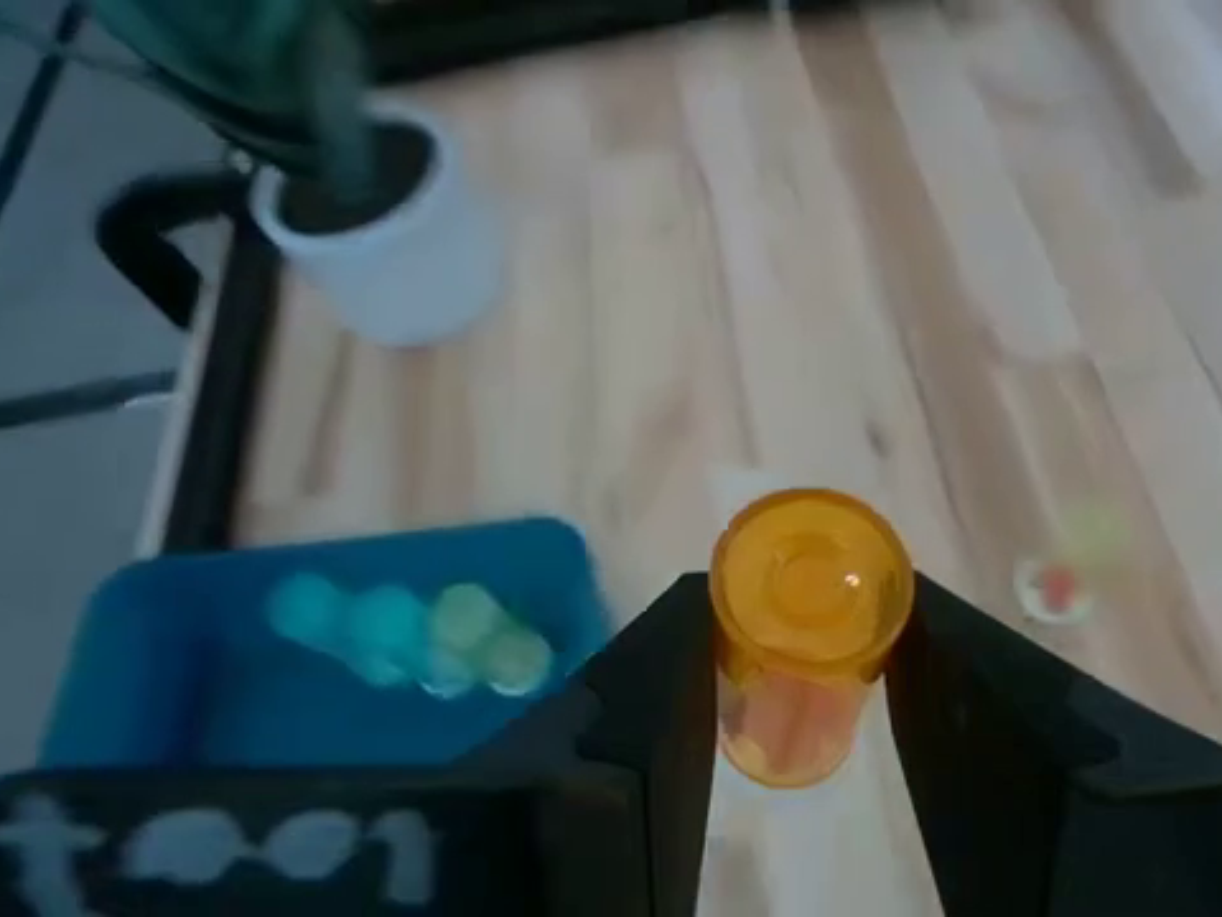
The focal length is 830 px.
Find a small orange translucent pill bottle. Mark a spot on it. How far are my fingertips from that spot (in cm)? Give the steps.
Where the fingertips would meet: pixel (810, 610), depth ≈ 11.0 cm
Small orange translucent pill bottle: pixel (810, 559), depth ≈ 9.3 cm
Forward = object depth − fingertip depth = 9.3 − 11.0 = -1.7 cm
Right of the fingertips ≈ -0.1 cm
Down from the fingertips ≈ -0.9 cm
Straight-line distance = √(forward² + right² + down²) = √((-1.7)² + (-0.1)² + (-0.9)²) = 1.9 cm
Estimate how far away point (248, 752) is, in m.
0.323
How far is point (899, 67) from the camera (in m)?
0.474
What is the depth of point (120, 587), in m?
0.297
